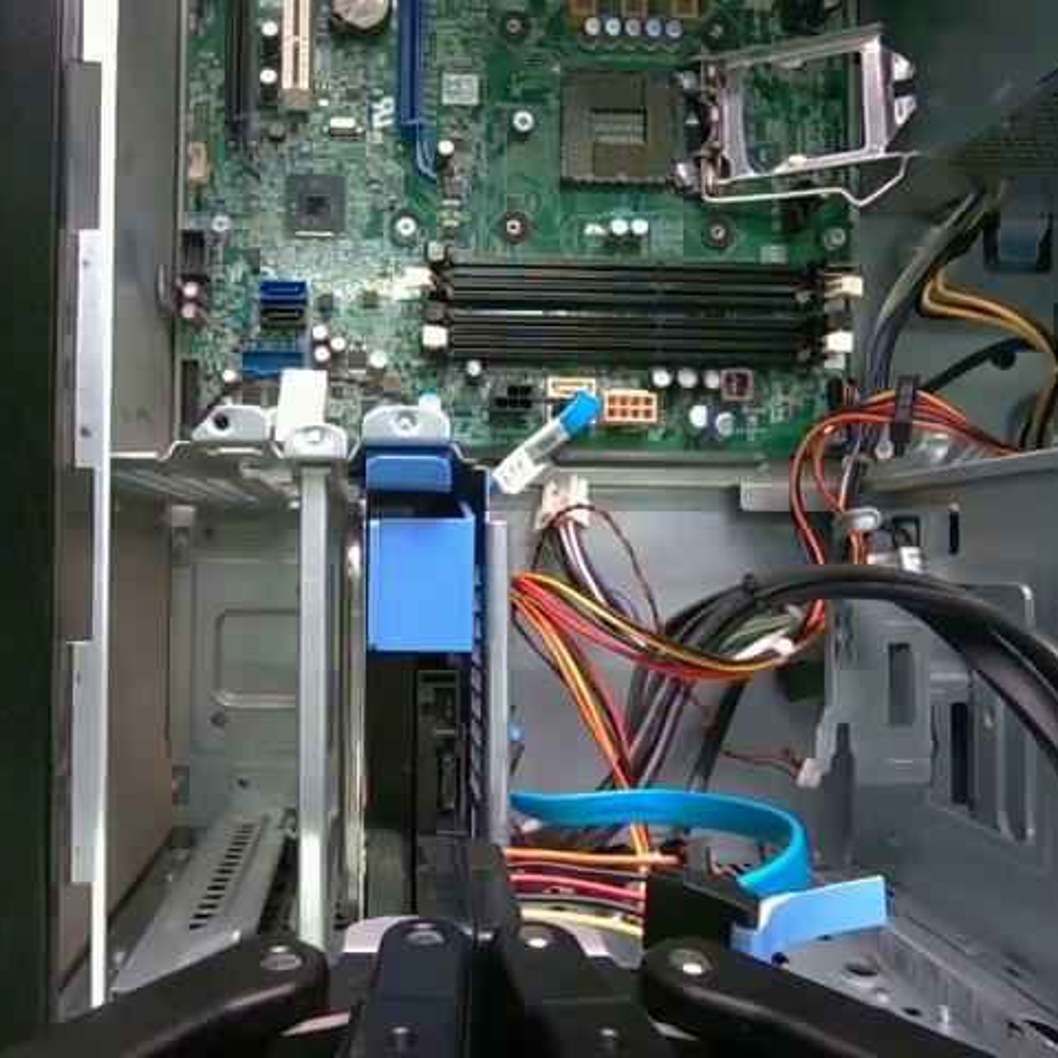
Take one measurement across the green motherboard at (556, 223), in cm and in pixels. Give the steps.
Actual span ≈ 24.6 cm
Endpoints: (184, 218), (850, 228)
Apparent span = √((850 − 184)² + (228 − 218)²) = 666 px
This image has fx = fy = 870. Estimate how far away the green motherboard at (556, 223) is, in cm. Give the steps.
Depth = focal length × actual span ÷ apparent span = 870 × 24.6 ÷ 666 = 32.1 cm
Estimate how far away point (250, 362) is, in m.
0.311
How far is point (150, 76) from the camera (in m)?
0.282
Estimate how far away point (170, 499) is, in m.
0.288
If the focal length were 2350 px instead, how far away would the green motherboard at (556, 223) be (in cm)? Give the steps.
Depth = focal length × actual span ÷ apparent span = 2350 × 24.6 ÷ 666 = 86.8 cm
